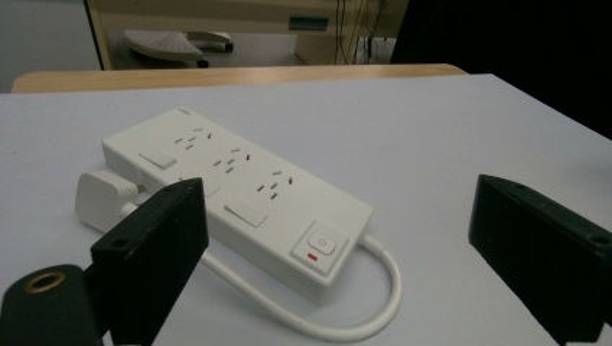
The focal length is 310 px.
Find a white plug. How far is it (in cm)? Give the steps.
Pixel: (107, 193)
Edges: (91, 225), (116, 176)
Size in pixels = √((116 - 91)² + (225 - 176)²) = 55 px
True size ≈ 3.9 cm
Depth = focal length · true size / size in pixels = 310 · 3.9 / 55 = 22.0 cm
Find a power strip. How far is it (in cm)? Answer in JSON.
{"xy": [283, 218], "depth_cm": 22.7}
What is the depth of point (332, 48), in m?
1.77
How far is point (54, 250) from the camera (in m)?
0.20
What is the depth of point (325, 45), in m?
1.85
